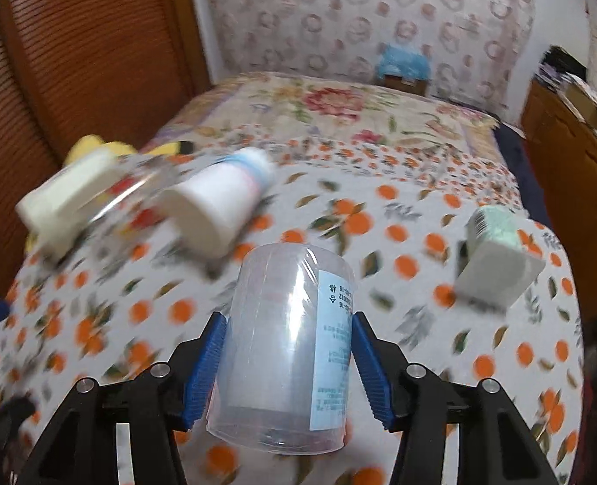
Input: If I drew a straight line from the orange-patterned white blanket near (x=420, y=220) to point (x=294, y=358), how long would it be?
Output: Straight line: 7.9 inches.
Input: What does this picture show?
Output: It shows a two-fingered gripper holding a clear plastic container over a cloth-covered surface in a room, with several other items lying around.
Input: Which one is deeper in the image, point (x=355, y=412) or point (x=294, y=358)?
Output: Point (x=355, y=412) is further.
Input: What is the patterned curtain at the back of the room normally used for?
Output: Covering a window or screening off a space
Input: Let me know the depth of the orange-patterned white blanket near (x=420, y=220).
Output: It's roughly 9.3 inches from the lens.
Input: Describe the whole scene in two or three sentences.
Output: A black gripper with blue pads holds a translucent plastic container with a printed label above a white cloth patterned with orange fruit and green leaves. Other items, including a white cup-like container and a small pale tub, lie on the cloth. Behind it are a floral-patterned cloth and a light patterned curtain, with brown wooden furniture on both sides.
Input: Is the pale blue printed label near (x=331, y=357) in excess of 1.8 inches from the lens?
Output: yes
